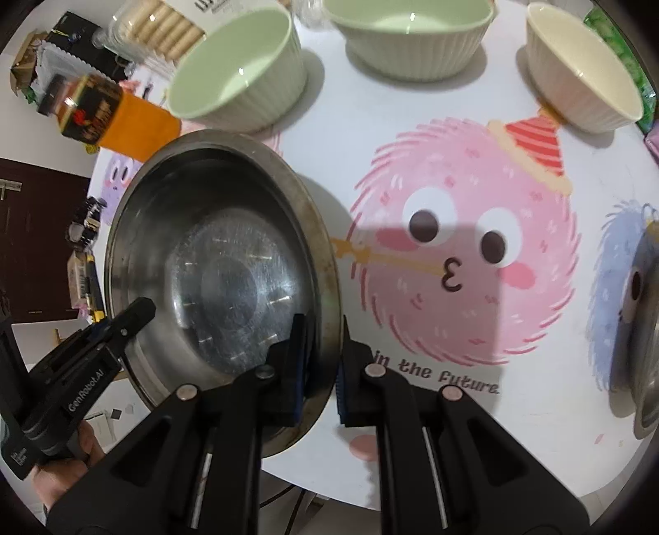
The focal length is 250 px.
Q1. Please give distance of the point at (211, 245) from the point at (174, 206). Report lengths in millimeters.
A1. ~39 mm

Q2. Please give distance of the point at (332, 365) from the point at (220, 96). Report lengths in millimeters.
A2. ~244 mm

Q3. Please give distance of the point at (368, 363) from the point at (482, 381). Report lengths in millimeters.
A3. ~105 mm

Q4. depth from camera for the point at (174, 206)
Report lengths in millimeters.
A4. ~155 mm

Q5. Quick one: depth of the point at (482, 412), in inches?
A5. ~2.0 in

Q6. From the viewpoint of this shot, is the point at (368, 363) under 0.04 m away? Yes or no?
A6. no

